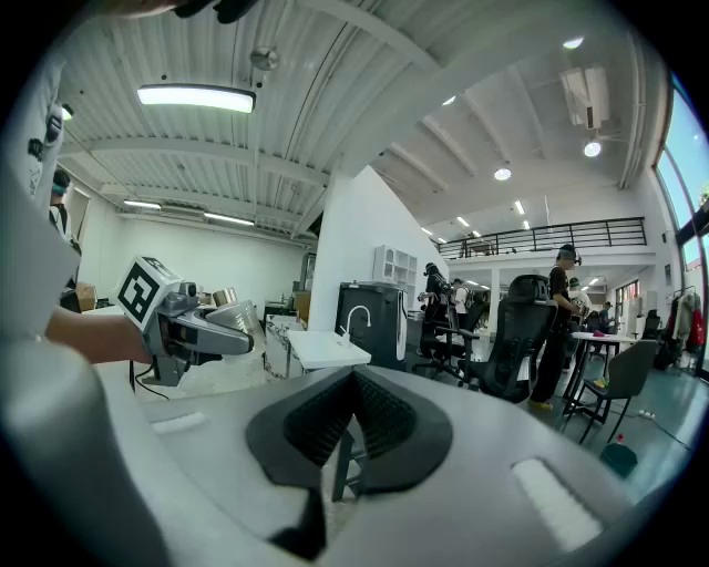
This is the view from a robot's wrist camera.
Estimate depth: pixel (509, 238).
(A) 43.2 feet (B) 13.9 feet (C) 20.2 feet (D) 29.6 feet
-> (B)
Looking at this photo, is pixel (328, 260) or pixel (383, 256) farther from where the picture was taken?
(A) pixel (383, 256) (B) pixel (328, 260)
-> (A)
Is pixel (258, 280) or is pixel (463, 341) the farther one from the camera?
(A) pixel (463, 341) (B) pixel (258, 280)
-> (B)
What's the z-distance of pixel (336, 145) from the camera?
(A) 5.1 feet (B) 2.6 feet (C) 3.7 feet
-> (A)
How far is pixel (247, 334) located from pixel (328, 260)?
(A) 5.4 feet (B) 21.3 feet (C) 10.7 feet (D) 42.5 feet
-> (A)
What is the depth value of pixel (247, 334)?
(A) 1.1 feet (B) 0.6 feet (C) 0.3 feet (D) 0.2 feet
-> (B)
